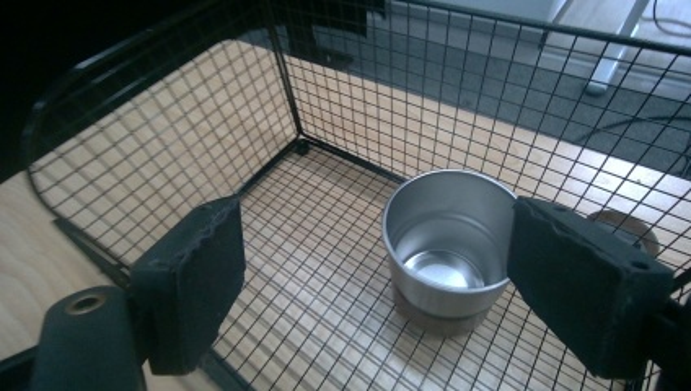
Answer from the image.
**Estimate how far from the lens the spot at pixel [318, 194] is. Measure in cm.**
32.8 cm.

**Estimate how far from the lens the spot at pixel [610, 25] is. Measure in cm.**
154.2 cm.

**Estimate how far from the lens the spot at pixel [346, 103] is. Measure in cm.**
40.6 cm.

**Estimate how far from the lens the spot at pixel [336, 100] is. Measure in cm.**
41.3 cm.

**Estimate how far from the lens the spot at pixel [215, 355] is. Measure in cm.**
24.5 cm.

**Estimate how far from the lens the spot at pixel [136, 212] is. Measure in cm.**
34.1 cm.

